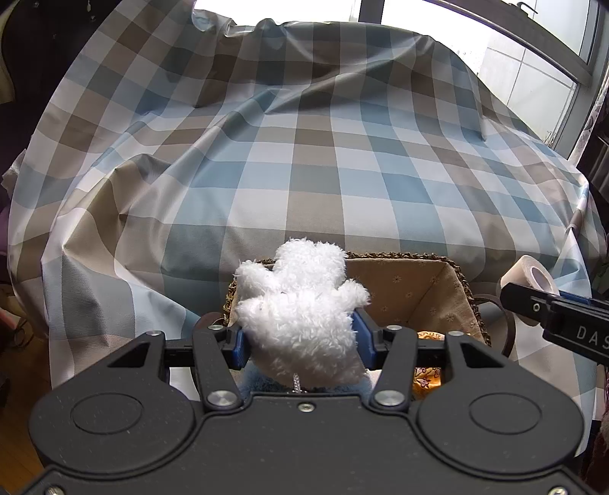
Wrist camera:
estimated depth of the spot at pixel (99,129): 384 mm
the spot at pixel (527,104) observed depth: 1064 mm
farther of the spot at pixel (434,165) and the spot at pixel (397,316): the spot at pixel (434,165)
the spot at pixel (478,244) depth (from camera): 311 mm
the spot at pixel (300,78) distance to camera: 550 mm
